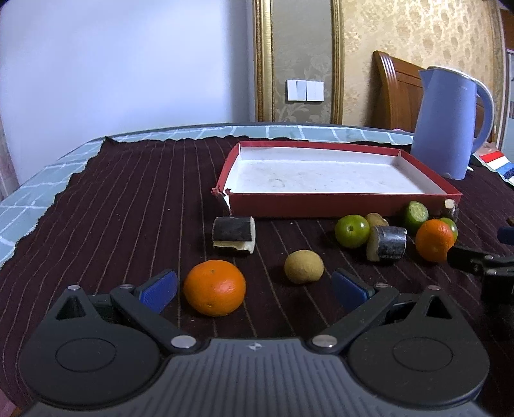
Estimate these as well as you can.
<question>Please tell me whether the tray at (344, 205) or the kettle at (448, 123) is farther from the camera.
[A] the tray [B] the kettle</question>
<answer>B</answer>
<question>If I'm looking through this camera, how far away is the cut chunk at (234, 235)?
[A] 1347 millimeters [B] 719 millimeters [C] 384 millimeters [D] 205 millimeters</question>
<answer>D</answer>
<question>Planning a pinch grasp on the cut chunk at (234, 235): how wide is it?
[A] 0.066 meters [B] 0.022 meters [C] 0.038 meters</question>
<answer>C</answer>
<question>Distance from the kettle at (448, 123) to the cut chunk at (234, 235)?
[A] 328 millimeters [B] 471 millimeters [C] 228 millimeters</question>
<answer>B</answer>
